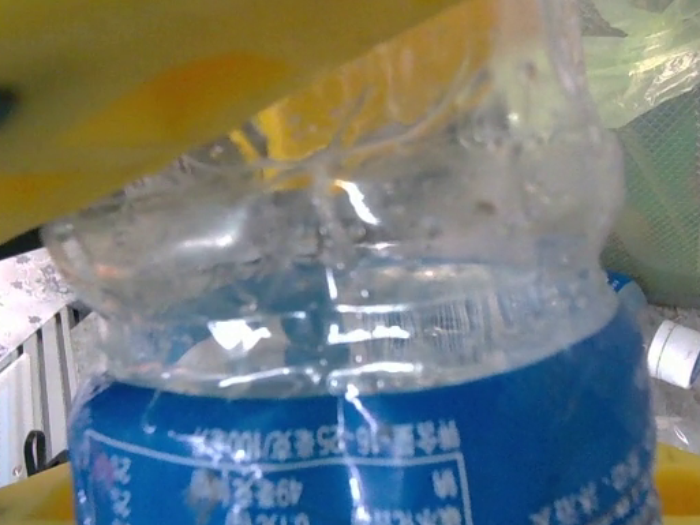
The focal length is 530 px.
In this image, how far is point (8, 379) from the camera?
2.087 feet

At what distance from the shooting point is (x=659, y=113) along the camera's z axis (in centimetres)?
17.4

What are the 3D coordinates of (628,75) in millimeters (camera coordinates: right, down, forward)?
(87, -59, 160)

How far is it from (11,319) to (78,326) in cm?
8.9

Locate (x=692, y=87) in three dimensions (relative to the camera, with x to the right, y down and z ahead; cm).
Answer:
(10.5, -5.4, 15.6)

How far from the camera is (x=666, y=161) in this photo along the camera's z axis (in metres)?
0.202

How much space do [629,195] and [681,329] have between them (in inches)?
3.25

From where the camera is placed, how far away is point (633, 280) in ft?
0.990

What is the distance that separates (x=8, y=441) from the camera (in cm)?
57.2

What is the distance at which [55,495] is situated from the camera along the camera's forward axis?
0.225 feet

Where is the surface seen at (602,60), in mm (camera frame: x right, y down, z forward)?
(79, -63, 160)

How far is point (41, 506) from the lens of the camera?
0.067 meters

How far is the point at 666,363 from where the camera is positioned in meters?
0.258

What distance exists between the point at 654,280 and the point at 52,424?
0.558m

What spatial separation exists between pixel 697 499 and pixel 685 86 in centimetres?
13.6

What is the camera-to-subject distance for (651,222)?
24.8 cm
